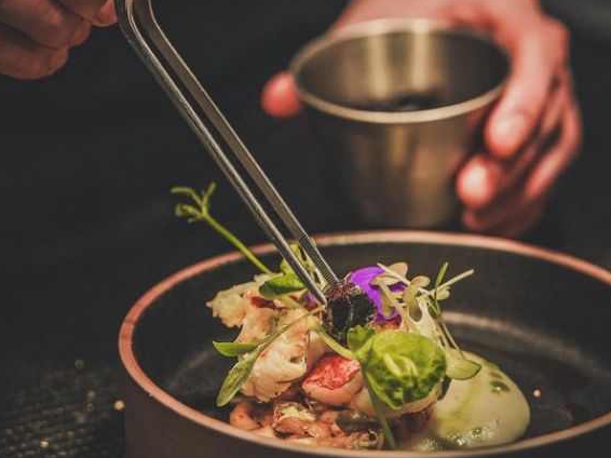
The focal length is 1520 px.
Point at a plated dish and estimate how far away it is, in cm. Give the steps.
Location: (355, 357)
Edges: (209, 301), (527, 425)
Size in pixels = sqrt((527 - 209)^2 + (425 - 301)^2) = 341 px
Physical size ≈ 9.3 cm
Depth = focal length * physical size / size in pixels = 1520 * 9.3 / 341 = 41.5 cm
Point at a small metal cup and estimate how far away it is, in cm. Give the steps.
Location: (401, 112)
Edges: (394, 19), (409, 225)
Size in pixels = sqrt((409 - 394)^2 + (225 - 19)^2) = 207 px
Physical size ≈ 7.2 cm
Depth = focal length * physical size / size in pixels = 1520 * 7.2 / 207 = 52.9 cm
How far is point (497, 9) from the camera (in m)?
0.65
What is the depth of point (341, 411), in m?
0.41
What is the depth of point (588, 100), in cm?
73.2
